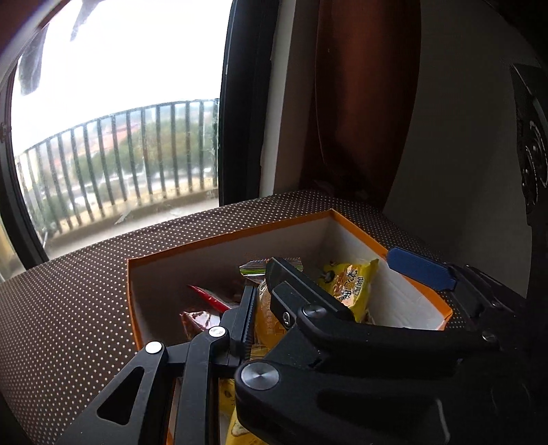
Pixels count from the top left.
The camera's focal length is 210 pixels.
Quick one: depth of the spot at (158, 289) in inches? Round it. 8
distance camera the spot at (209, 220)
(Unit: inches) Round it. 18
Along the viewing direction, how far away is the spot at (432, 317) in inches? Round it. 7
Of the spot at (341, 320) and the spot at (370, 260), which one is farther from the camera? spot at (370, 260)
